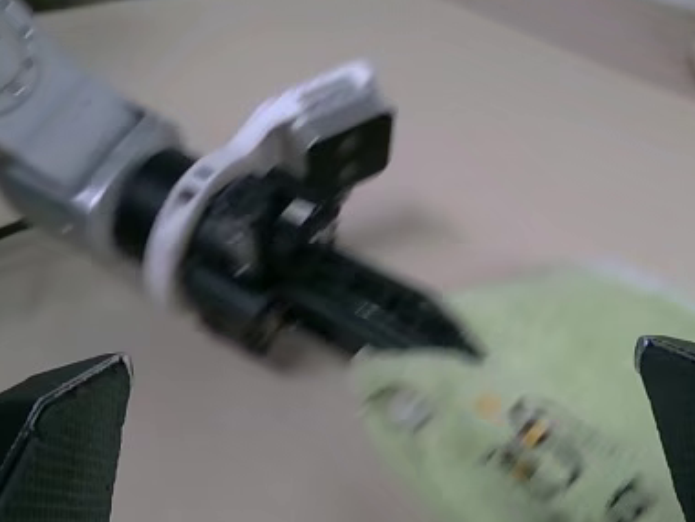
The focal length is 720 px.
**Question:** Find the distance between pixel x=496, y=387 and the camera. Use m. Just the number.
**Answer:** 0.245

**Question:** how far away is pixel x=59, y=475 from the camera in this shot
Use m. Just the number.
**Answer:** 0.072

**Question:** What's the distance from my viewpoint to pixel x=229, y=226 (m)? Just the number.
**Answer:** 0.249

